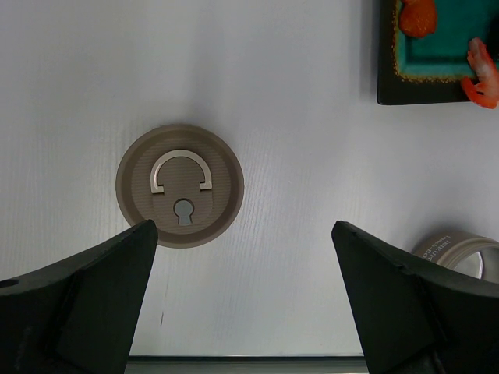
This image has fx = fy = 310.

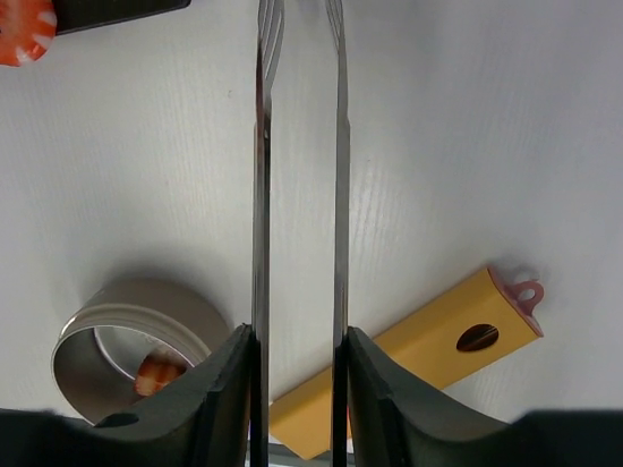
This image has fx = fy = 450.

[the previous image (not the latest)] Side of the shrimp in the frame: right.
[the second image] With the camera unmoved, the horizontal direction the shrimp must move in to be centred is right.
